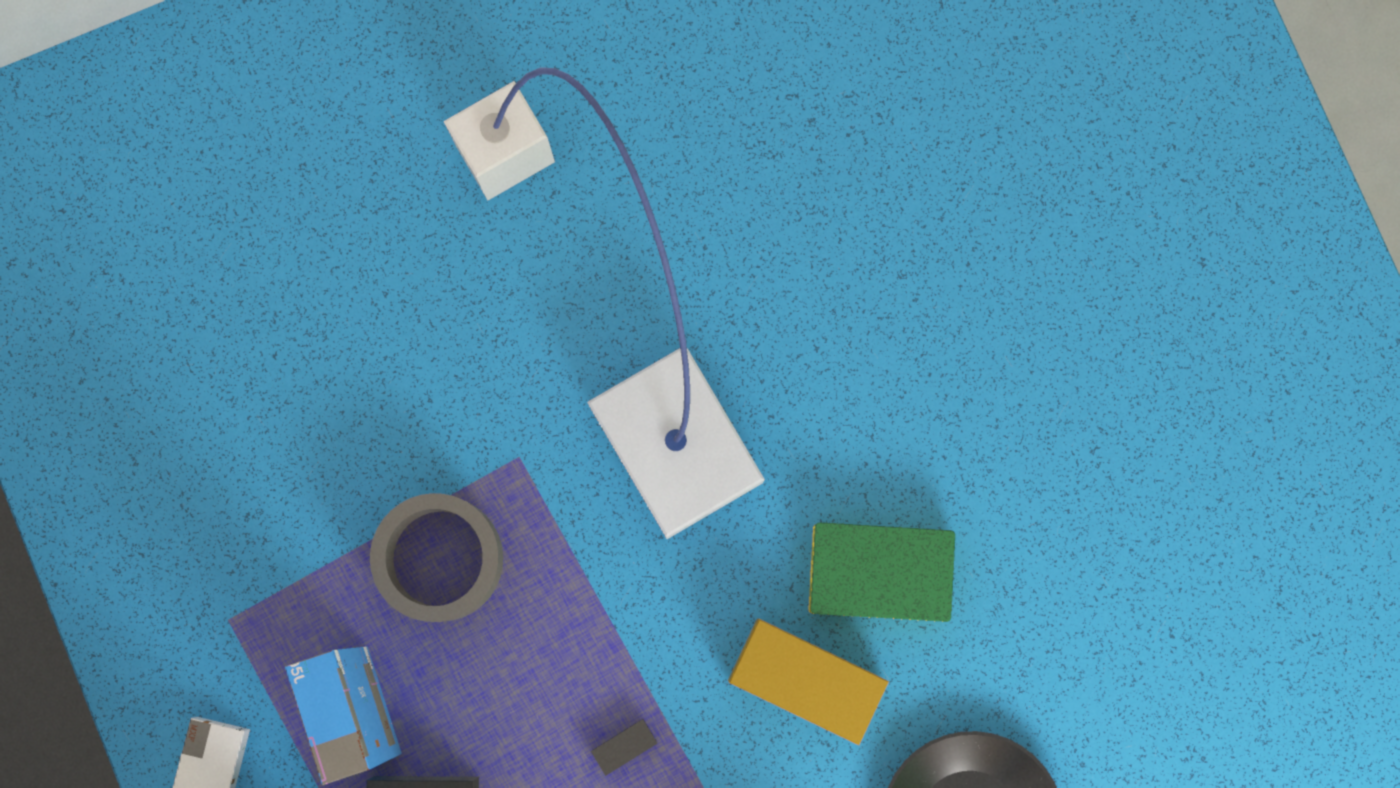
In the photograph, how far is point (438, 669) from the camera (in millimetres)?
1769

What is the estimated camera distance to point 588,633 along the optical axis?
1772 millimetres

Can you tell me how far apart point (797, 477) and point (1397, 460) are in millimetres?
484

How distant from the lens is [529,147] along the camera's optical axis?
171.3cm

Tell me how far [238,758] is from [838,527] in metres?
0.506

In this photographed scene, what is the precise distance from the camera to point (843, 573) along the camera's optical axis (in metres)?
1.745

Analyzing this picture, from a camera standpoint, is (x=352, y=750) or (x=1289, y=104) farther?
(x=1289, y=104)

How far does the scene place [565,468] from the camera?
5.858 feet

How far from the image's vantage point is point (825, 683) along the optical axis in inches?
67.47

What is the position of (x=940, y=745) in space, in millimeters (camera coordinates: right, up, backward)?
(189, -277, -1745)

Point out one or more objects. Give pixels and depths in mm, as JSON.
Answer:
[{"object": "sponge", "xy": [882, 572], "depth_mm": 1746}]

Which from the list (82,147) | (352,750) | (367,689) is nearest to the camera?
(352,750)

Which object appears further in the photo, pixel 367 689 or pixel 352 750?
pixel 367 689

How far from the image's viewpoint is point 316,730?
5.214 feet

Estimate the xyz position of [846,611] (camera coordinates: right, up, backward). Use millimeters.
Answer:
(115, -171, -1742)

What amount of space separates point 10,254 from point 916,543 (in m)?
0.768

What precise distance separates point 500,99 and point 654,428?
28.2 cm

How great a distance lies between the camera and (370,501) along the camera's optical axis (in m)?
1.782
